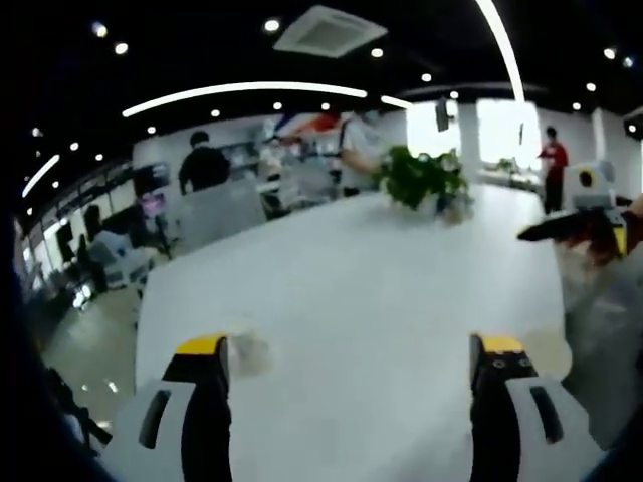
Query: Need depth of the green plant near (422, 179) from the camera. Answer in millimetres. A rough figure will do.
Result: 726
Query: Which lies at the greater depth: the white table near (352, 301) or point (419, 409)?
Result: white table near (352, 301)
Query: What depth does the camera see point (502, 184) at? Answer in millimetres. A rough figure will do.
Result: 2358
Query: Relative to the camera, is point (453, 298) farther off than point (360, 381)? (Y/N)
Result: Y
